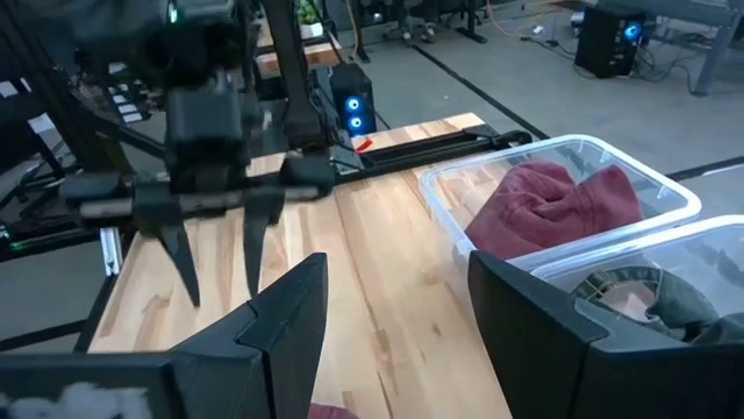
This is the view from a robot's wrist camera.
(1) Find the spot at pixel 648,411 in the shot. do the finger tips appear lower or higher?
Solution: The finger tips are higher in the shot.
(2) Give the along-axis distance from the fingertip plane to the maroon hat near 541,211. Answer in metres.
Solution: For the fingertips to be even with the maroon hat near 541,211, the arm must advance 0.270 m.
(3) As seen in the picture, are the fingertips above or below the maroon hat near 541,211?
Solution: In the picture, the fingertips are below the maroon hat near 541,211.
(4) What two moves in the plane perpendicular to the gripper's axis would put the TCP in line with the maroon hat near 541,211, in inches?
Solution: To line the gripper up with the maroon hat near 541,211 in its own frame, it should move 6.6 in to the right and 3.4 in down.
